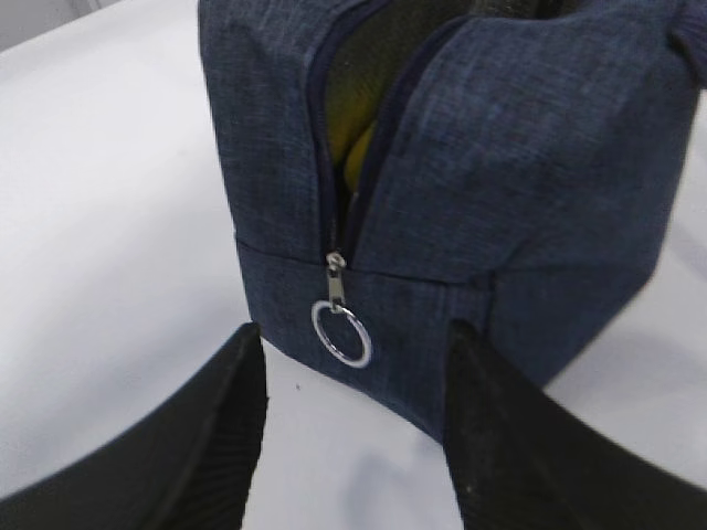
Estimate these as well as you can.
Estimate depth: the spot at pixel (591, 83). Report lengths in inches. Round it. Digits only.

6

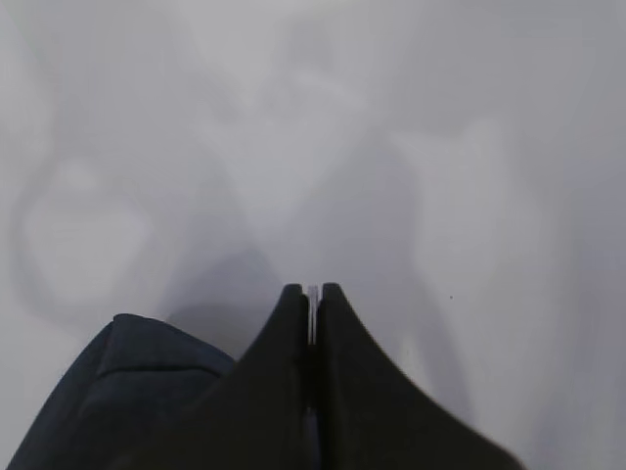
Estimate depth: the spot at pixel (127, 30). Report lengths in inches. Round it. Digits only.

12

